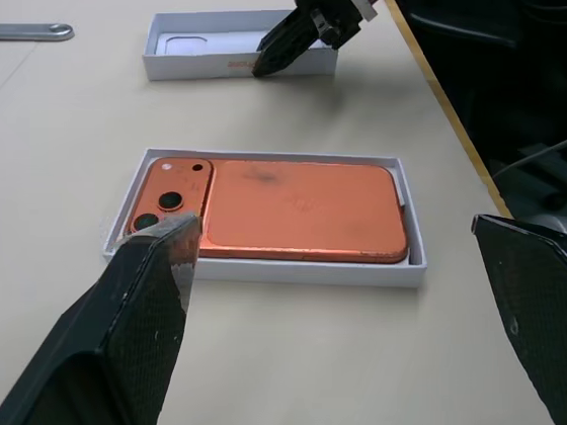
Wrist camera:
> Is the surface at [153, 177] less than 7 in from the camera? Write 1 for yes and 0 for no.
0
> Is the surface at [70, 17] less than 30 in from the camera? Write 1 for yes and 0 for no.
1
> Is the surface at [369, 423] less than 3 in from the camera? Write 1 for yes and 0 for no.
0
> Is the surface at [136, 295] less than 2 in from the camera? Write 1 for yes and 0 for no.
0
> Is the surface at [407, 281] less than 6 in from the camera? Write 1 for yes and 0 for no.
0
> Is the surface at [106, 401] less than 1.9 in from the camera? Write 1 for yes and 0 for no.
0
